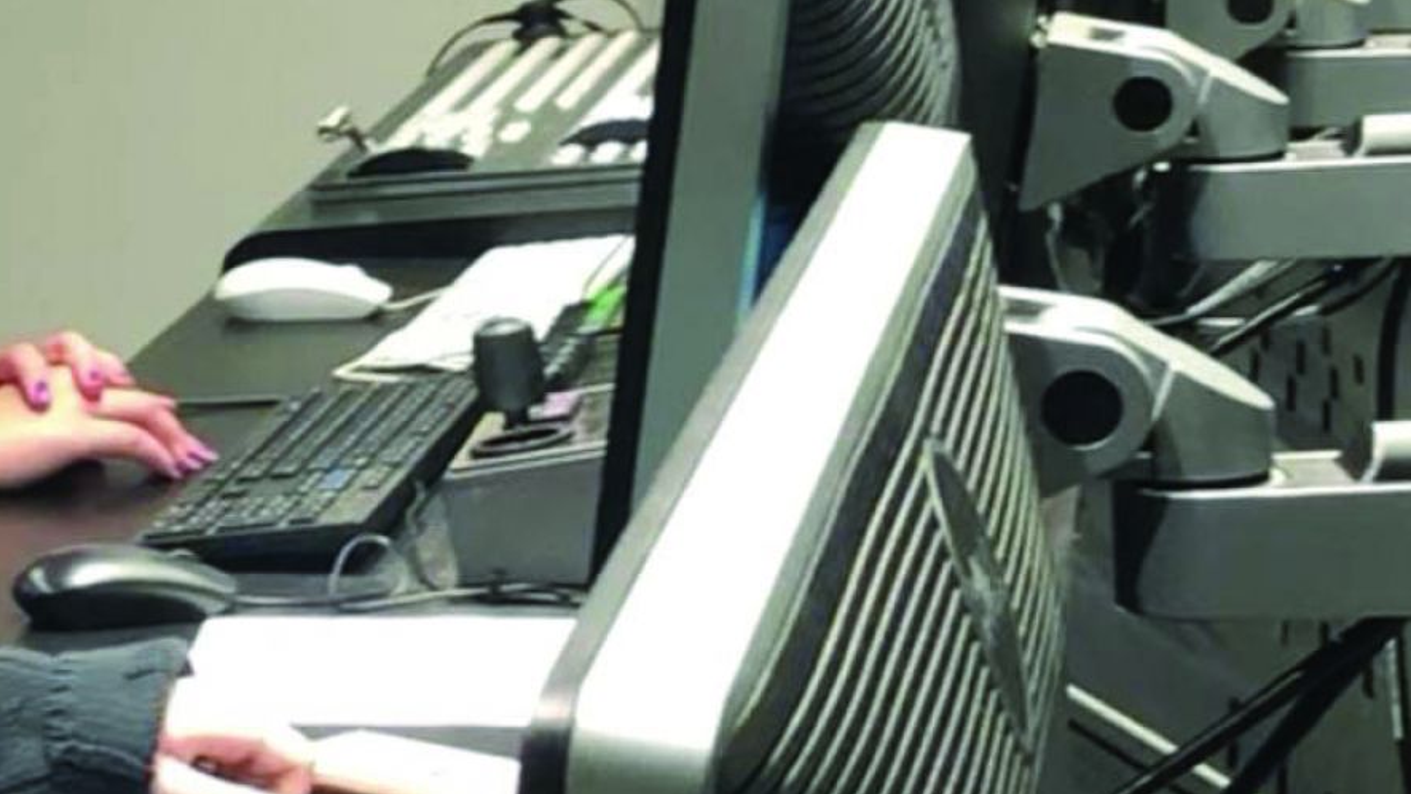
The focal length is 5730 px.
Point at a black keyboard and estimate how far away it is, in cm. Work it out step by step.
Location: (319, 472)
Opposite edges: (149, 544), (474, 397)
Apparent size = √((474 − 149)² + (544 − 397)²) = 357 px
Real size ≈ 18.4 cm
Depth = focal length × real size / apparent size = 5730 × 18.4 / 357 = 295.3 cm
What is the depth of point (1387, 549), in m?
2.062
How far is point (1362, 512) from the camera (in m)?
2.059
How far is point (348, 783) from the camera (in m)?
2.458
